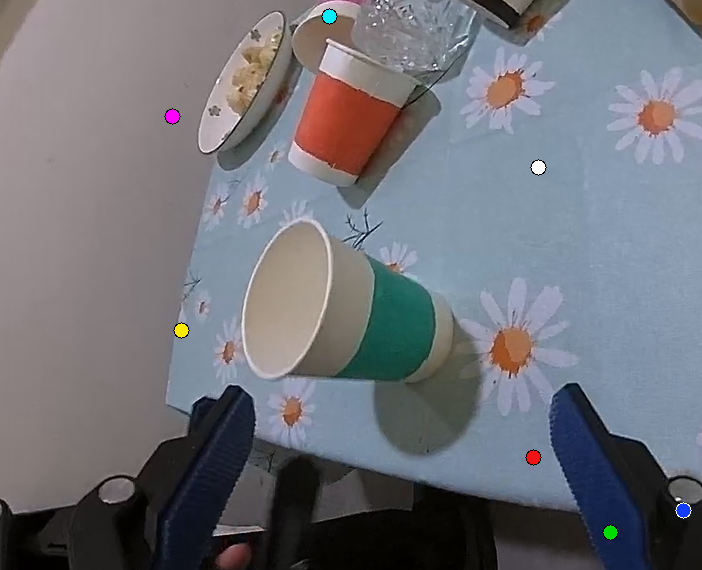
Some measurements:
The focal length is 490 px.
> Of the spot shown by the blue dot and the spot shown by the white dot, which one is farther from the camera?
The spot shown by the white dot.
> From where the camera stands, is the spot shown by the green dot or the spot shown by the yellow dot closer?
The spot shown by the green dot.
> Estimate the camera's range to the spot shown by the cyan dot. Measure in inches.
13.6 inches.
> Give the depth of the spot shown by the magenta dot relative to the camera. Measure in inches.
34.7 inches.
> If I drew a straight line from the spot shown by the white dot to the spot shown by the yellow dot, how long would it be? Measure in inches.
18.6 inches.
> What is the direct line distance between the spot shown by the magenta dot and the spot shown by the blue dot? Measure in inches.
38.8 inches.
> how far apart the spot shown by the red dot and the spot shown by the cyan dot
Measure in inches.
13.3 inches.
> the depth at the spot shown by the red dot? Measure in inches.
7.8 inches.
